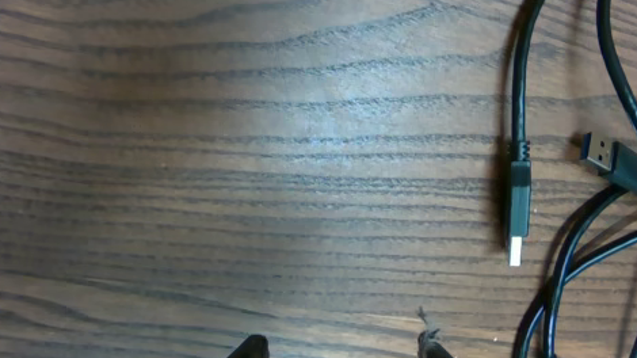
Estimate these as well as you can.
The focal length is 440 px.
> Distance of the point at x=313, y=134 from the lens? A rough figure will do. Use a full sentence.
The point at x=313, y=134 is at a depth of 159 millimetres.
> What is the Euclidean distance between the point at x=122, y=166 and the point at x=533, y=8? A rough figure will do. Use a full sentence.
The segment joining the point at x=122, y=166 and the point at x=533, y=8 has a length of 156 millimetres.
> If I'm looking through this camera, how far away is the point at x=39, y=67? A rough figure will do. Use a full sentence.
From the viewpoint of this photo, the point at x=39, y=67 is 142 millimetres away.
